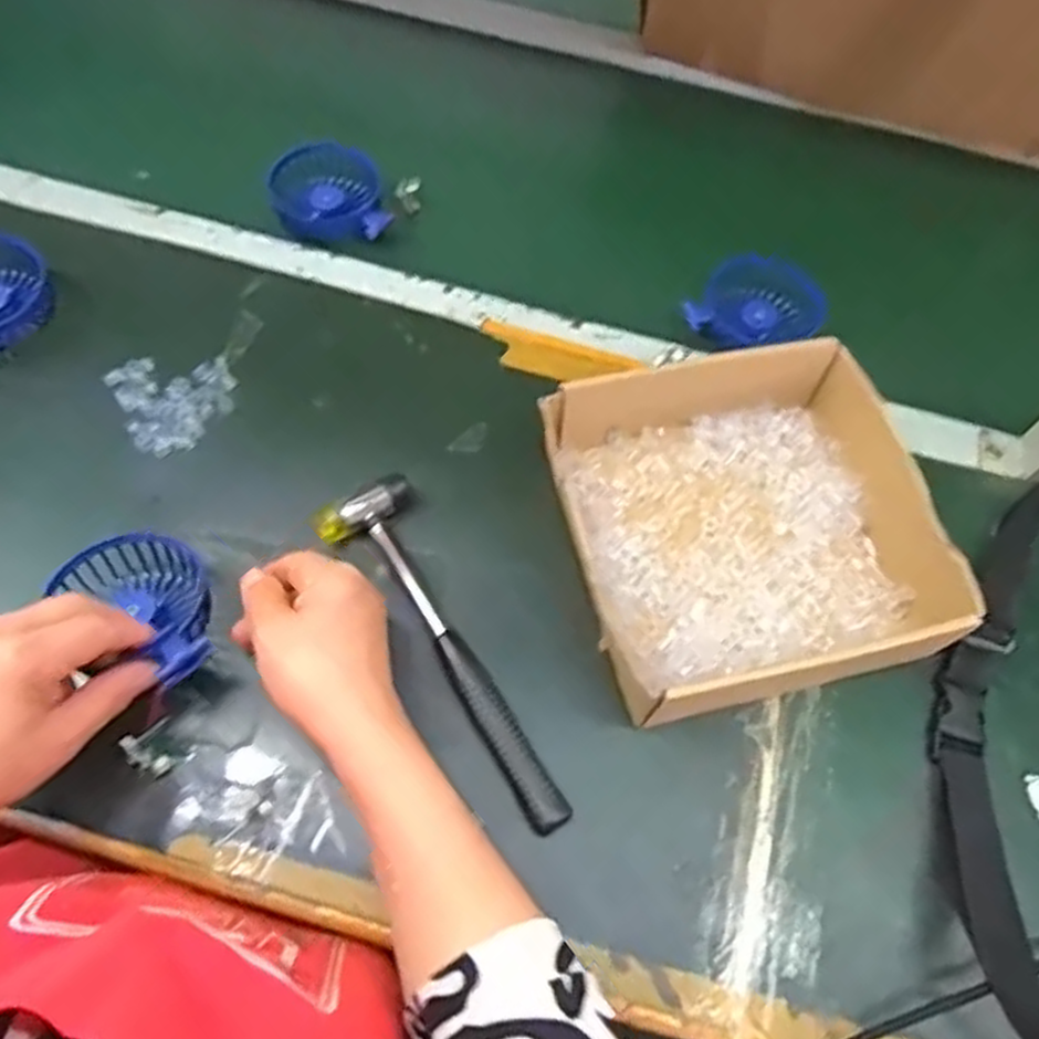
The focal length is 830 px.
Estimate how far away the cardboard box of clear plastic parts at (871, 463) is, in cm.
53.2
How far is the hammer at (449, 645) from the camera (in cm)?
49.5
